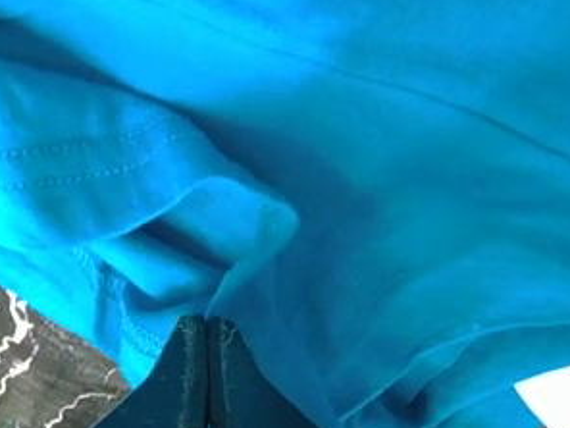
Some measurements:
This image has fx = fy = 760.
### Pixel (497, 390) vs pixel (403, 170): is the first one farther from the camera?
A. Yes
B. No
A. Yes

### Compute the depth of pixel (414, 83) in camera coordinates.
A. 306 mm
B. 155 mm
B. 155 mm

### Estimate the true distance between pixel (403, 170) and pixel (33, 174).
A. 82 mm
B. 162 mm
A. 82 mm

### Report the point-to-point distance between pixel (461, 72) and pixel (151, 240).
A. 55 mm
B. 78 mm
C. 111 mm
D. 39 mm
B. 78 mm

### Give me the range from the camera to pixel (33, 174).
A. 80 mm
B. 165 mm
B. 165 mm

